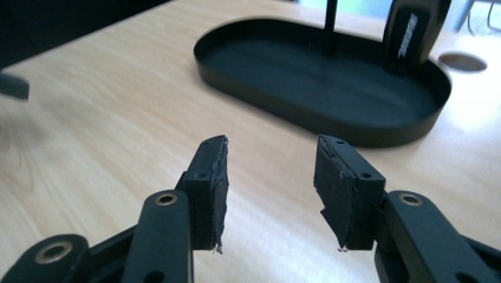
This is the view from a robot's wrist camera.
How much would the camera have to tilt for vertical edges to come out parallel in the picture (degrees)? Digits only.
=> 46
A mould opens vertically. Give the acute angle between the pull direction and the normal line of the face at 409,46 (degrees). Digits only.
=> 86
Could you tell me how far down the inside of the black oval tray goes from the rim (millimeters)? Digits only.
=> 27
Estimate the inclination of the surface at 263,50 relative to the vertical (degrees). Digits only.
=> 90
